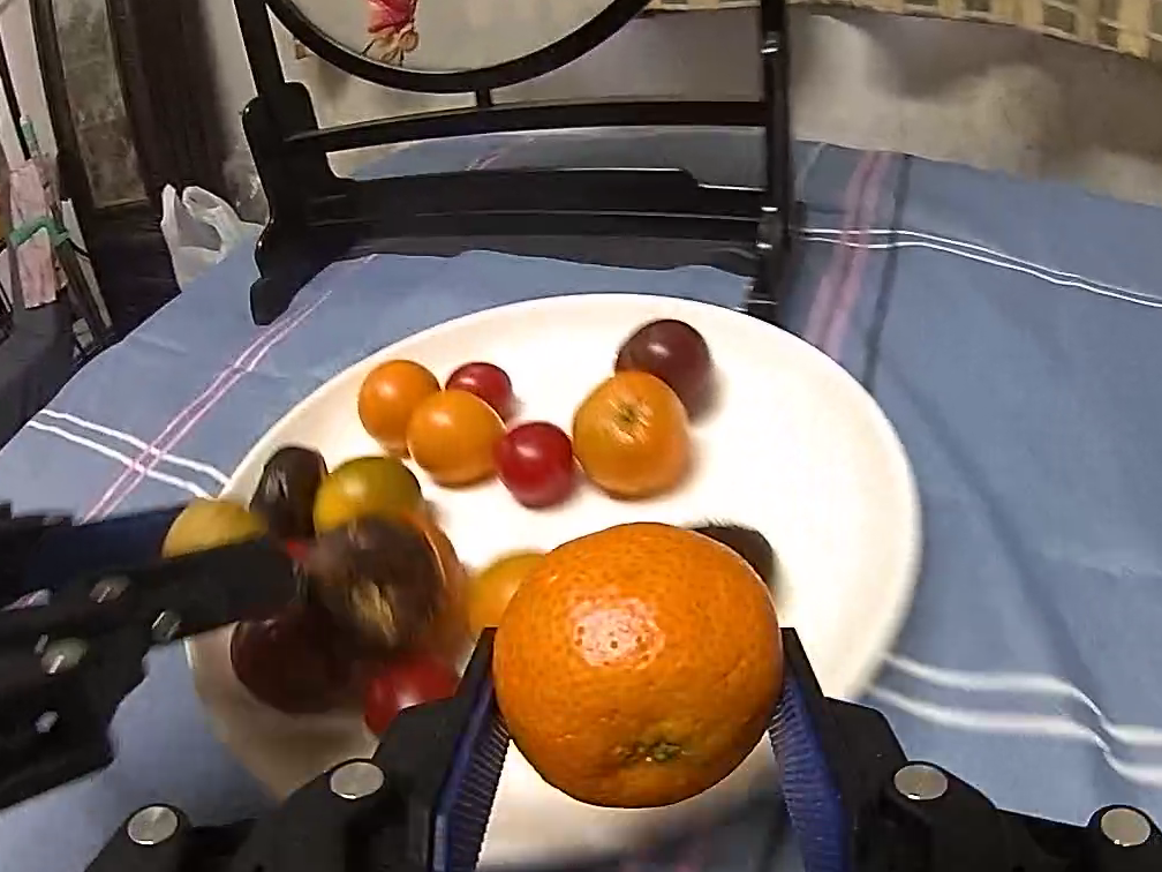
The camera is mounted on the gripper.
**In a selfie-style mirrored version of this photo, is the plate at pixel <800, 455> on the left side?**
yes

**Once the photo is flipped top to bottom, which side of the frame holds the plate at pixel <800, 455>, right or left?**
right

